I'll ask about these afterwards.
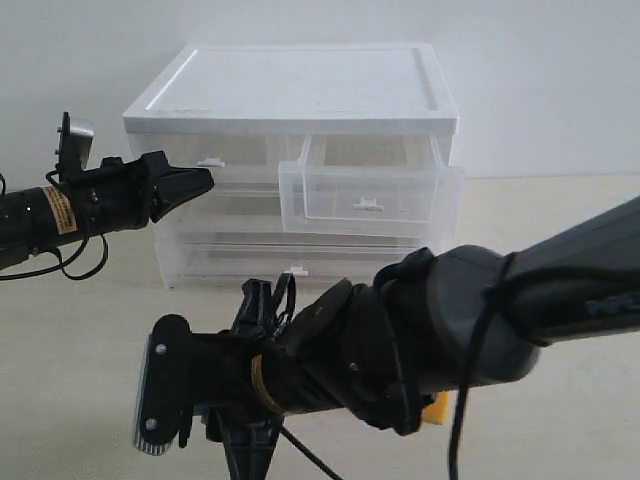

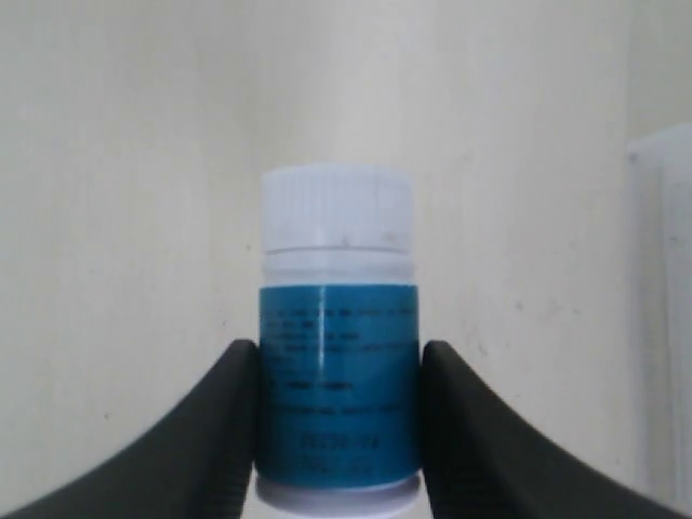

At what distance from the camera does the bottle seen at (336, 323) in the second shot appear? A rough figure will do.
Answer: 4 in
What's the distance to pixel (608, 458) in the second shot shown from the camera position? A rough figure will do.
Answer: 9 in
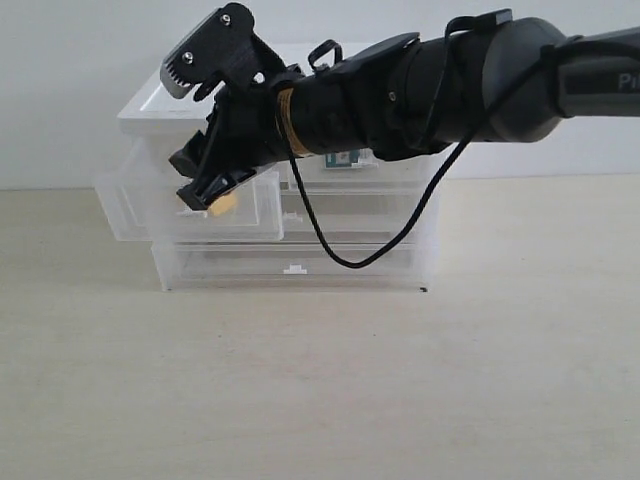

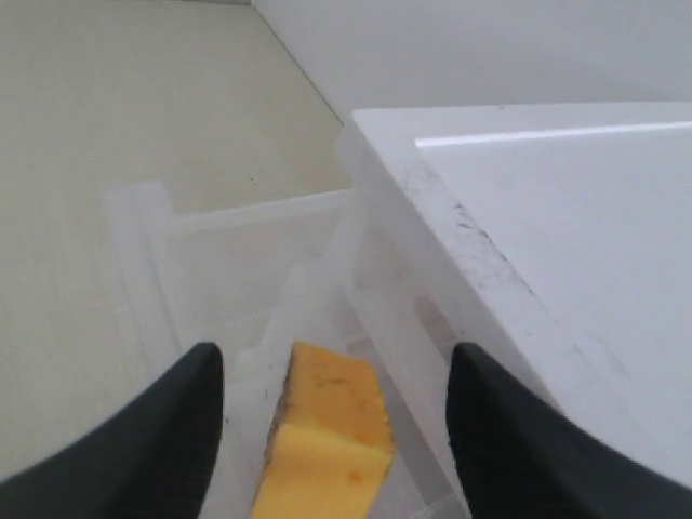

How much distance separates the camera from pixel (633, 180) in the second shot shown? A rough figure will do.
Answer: 11 in
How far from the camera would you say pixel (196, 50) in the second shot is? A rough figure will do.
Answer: 7 in
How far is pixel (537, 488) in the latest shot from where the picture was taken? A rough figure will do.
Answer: 3 in
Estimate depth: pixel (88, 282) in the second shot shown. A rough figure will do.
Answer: 6 in
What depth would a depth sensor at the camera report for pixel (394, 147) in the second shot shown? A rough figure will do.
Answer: 8 in
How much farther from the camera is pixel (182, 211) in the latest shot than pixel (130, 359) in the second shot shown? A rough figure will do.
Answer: 12 in
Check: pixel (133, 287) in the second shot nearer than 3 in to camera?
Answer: no
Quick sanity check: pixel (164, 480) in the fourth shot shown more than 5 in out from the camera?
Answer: no
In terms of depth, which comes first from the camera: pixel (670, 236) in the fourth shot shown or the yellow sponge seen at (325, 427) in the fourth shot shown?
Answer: the yellow sponge seen at (325, 427) in the fourth shot shown
